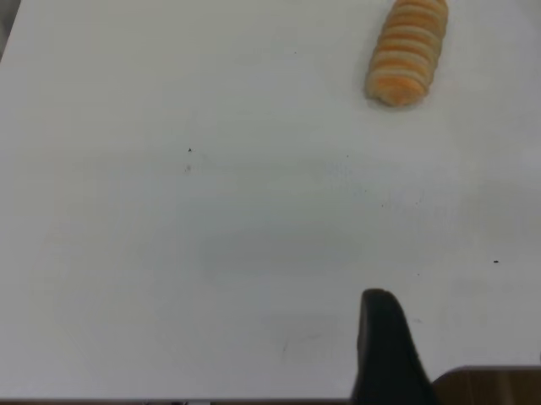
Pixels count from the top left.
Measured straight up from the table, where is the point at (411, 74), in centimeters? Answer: 3.7 centimetres
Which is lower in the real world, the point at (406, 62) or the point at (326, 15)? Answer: the point at (326, 15)
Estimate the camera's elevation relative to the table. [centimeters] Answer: 42.8 centimetres
